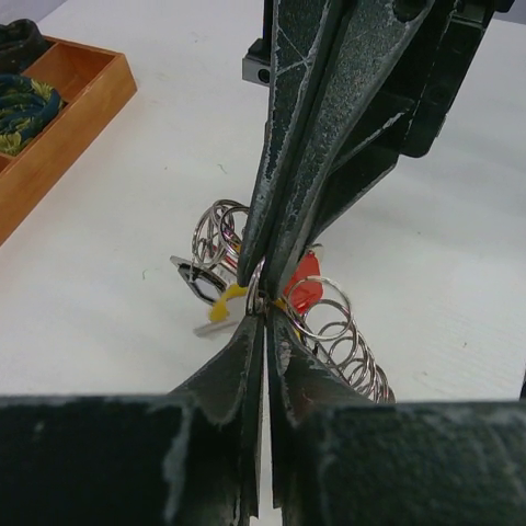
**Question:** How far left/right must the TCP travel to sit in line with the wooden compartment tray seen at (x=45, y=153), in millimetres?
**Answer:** 214 mm left.

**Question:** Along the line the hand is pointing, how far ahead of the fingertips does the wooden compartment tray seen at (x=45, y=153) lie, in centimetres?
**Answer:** 26.3 cm.

